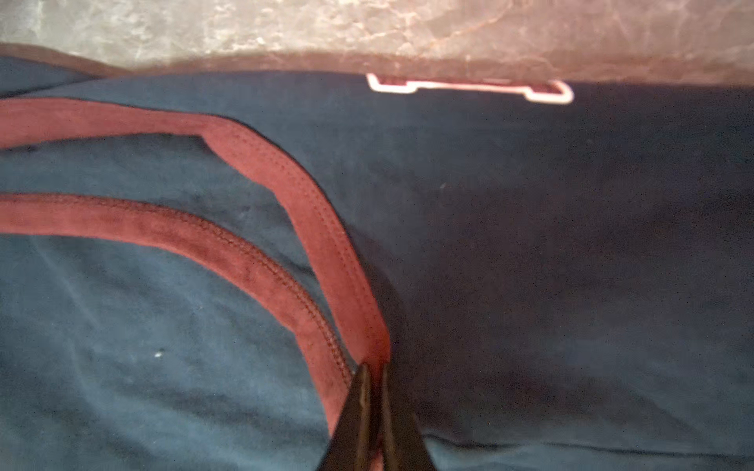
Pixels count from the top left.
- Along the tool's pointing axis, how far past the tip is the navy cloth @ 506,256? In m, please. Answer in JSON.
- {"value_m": 0.025}
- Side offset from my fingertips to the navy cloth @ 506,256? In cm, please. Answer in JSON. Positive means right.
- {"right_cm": 5.1}
